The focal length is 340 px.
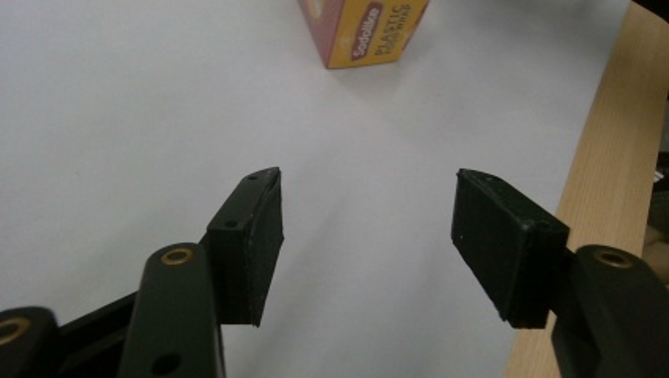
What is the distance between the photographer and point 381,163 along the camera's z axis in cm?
19.1

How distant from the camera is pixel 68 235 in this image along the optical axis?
0.476 feet

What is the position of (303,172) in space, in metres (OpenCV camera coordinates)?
(-0.016, -0.009, 0.179)

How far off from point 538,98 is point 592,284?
21.9 centimetres

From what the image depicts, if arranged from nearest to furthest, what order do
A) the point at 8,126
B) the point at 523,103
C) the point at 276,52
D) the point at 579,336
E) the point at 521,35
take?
the point at 579,336 < the point at 8,126 < the point at 276,52 < the point at 523,103 < the point at 521,35

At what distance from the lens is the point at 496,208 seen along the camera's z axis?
8.4 centimetres

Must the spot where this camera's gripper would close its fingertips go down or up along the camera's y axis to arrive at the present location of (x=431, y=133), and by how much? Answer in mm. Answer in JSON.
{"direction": "up", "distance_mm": 36}

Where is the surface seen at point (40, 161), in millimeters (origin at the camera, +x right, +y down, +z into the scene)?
(-134, -13, 155)

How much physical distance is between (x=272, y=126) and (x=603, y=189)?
23.3 cm

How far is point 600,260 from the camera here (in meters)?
0.067

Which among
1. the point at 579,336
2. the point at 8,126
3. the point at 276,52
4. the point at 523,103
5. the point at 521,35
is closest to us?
the point at 579,336

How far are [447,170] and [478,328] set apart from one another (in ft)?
0.279

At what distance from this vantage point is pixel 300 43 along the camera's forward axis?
21.5cm

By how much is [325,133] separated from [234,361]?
4.72 inches

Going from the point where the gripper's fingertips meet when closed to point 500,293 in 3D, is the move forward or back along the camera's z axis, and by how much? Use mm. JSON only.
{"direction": "back", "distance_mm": 30}

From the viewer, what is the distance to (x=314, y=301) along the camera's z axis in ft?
0.508

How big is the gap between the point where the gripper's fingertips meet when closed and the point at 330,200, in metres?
0.066

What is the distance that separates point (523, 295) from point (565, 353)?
1.3cm

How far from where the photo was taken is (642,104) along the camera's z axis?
28.8cm

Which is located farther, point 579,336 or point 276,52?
point 276,52

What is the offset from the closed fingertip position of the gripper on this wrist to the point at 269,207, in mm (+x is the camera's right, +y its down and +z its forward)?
(-27, 3, -21)

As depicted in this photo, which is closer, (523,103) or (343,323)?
(343,323)

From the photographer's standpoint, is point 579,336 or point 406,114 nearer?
point 579,336

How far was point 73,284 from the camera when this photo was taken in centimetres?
13.8

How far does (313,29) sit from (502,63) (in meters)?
0.138

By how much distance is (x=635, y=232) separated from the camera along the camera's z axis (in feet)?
0.764

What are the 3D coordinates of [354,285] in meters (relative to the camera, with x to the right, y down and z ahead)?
(0.009, 0.046, 0.161)
